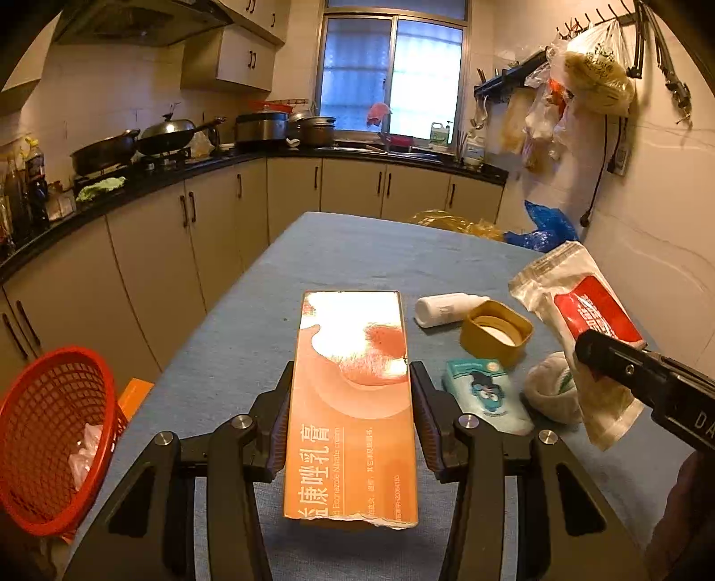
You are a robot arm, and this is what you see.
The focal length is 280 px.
Question: Is it left or right that the pale-green tissue pack needs to move in order to be horizontally centred in the image?
Answer: Left

Question: Can you tell whether the white bottle is farther from the camera or closer to it than the crumpled white wad?
Answer: Farther

Question: Taking the orange carton at x=353, y=402 as the fixed target, in which direction, right or left, must the crumpled white wad travel within the frame?
Answer: Left

Question: Is the crumpled white wad closer to the camera or farther from it than the orange carton at x=353, y=402?
Answer: Farther

Question: With the gripper camera view in mind, would the white bottle be wider than 16 millimetres? Return a boolean.
Answer: True

Question: Benchmarked against the pale-green tissue pack, is the white bottle farther or closer from the viewer's standpoint?
Answer: Farther

Question: Which direction in the image, down or up, should the orange carton at x=353, y=402 be moved toward the white bottle?
Answer: Up

